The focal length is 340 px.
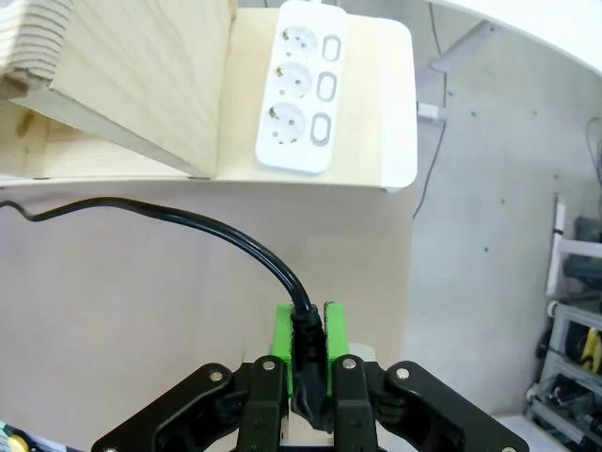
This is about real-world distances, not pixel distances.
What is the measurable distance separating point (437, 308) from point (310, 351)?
141.9 cm

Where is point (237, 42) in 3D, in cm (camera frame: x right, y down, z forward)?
(-7.0, -20.5, 32.5)

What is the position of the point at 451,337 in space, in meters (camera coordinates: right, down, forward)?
(0.679, 0.474, 1.405)

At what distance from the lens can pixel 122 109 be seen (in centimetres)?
10.4

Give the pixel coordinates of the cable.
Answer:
[188,220]

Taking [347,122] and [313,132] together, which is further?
[347,122]

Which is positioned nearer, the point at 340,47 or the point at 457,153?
the point at 340,47

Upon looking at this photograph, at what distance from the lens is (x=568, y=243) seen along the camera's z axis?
133.1 cm

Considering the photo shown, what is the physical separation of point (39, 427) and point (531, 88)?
2.207 m

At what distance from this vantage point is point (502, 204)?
1.394 meters

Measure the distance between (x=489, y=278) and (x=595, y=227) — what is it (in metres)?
0.708

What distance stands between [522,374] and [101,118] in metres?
2.022

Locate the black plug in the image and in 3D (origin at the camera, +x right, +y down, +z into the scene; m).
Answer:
[307,351], at (0.002, 0.047, 0.131)

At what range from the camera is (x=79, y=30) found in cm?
6.5

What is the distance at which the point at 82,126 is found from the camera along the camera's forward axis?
9.7cm

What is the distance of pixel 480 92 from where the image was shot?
4.443 feet

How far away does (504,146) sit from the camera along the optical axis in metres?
1.381

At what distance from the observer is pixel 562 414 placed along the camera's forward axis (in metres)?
1.177

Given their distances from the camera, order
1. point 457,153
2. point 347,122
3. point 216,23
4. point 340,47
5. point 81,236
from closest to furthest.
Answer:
point 216,23 → point 340,47 → point 347,122 → point 81,236 → point 457,153
